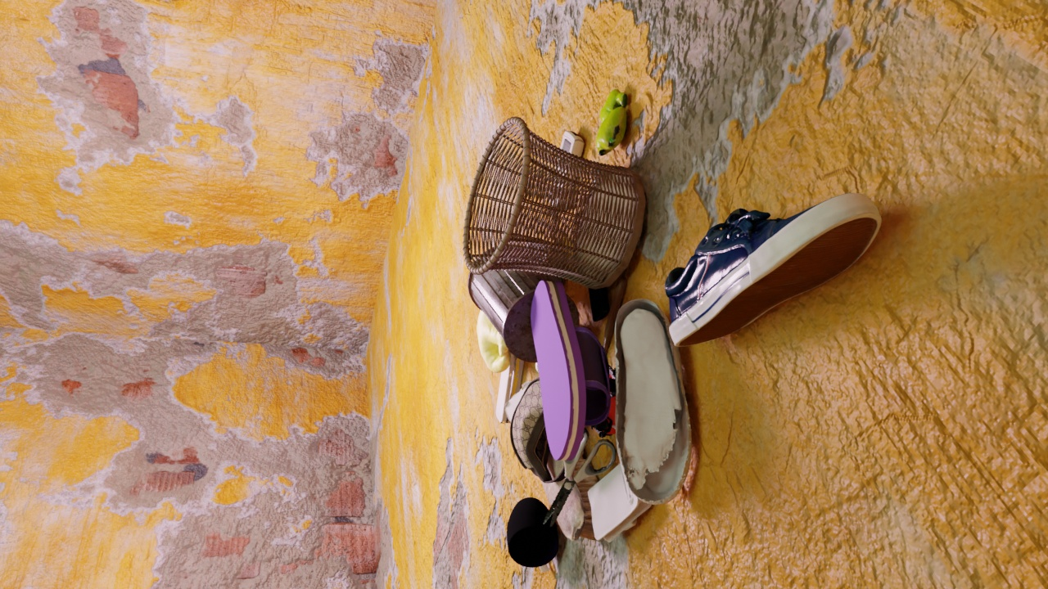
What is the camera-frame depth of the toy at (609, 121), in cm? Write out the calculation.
Edges: (615, 89), (605, 154)
True span parallel to the image plane ≈ 10.1 cm
Span in the image = √((615 - 605)² + (154 - 89)²) = 66 px
Focal length ≈ 750 px
Distance = focal length × true span / span in the image = 750 × 10.1 / 66 = 114.8 cm
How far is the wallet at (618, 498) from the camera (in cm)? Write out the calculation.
Edges: (595, 539), (645, 502)
True span parallel to the image plane ≈ 8.5 cm
Span in the image = √((645 - 595)² + (539 - 502)²) = 62 px
Distance = focal length × true span / span in the image = 750 × 8.5 / 62 = 102.8 cm
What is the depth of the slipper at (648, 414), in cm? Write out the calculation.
Edges: (651, 302), (654, 504)
True span parallel to the image plane ≈ 24.9 cm
Span in the image = √((654 - 651)² + (504 - 302)²) = 202 px
Distance = focal length × true span / span in the image = 750 × 24.9 / 202 = 92.5 cm
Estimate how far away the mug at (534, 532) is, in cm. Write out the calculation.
Edges: (532, 497), (532, 567)
True span parallel to the image plane ≈ 11.8 cm
Span in the image = 567 - 497 = 70 px
Distance = focal length × true span / span in the image = 750 × 11.8 / 70 = 126.4 cm
